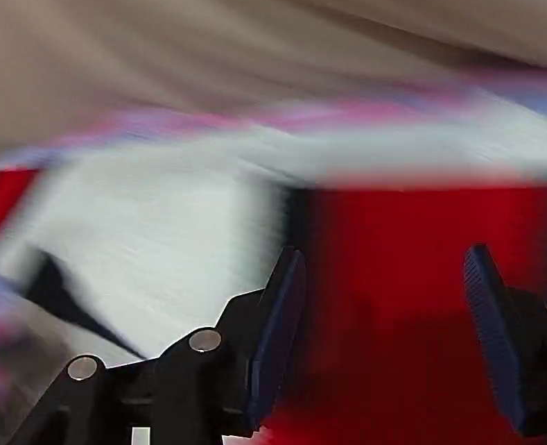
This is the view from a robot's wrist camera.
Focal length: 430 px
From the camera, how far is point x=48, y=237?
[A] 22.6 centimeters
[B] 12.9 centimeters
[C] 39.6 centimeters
[C] 39.6 centimeters

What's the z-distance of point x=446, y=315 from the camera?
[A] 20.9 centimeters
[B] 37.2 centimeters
[A] 20.9 centimeters

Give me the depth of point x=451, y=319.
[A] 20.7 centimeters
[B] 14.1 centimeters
[A] 20.7 centimeters

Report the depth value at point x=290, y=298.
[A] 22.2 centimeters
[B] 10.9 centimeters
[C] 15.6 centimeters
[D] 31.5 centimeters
[B] 10.9 centimeters

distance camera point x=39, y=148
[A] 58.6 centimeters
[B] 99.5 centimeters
[A] 58.6 centimeters

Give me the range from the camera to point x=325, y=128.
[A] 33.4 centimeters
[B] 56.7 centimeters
[A] 33.4 centimeters

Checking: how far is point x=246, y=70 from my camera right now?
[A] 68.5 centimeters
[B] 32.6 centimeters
[B] 32.6 centimeters

